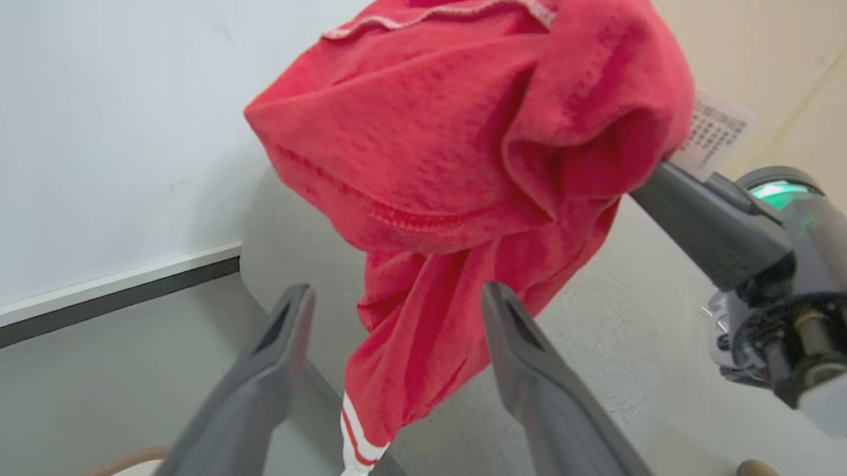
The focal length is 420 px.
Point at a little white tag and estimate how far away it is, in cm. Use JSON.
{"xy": [723, 122], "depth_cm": 13.4}
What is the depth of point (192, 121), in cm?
57.8
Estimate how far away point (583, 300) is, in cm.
44.2
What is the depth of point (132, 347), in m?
0.629
